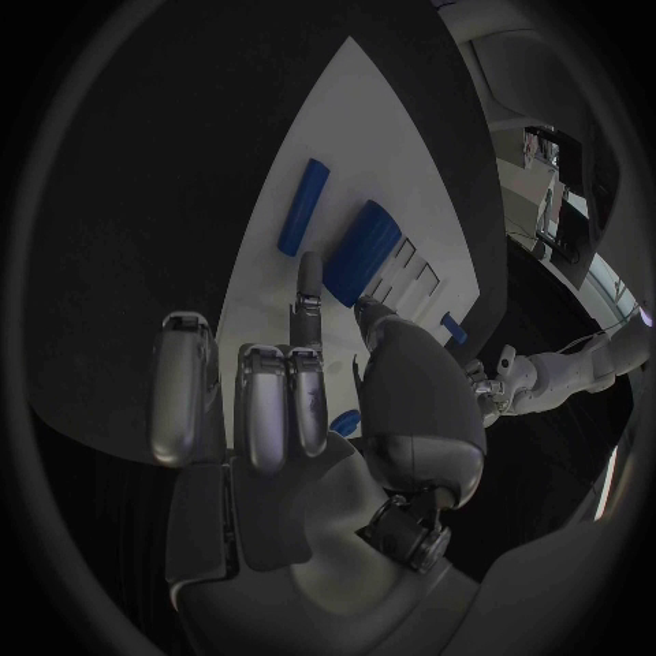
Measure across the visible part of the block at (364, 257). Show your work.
Physical size ~ 3.1 cm
Endpoints: (341, 241), (379, 267)
Size in the image = sqrt((379 - 341)**2 + (267 - 241)**2) = 46 px
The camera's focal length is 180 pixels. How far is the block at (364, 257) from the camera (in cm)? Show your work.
Depth = focal length * physical size / size in the image = 180 * 3.1 / 46 = 12.1 cm
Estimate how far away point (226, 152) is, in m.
0.083
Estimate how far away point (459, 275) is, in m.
0.229
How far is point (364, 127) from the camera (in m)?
0.099
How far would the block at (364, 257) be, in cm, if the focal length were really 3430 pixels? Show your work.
Depth = focal length * physical size / size in the image = 3430 * 3.1 / 46 = 231.2 cm
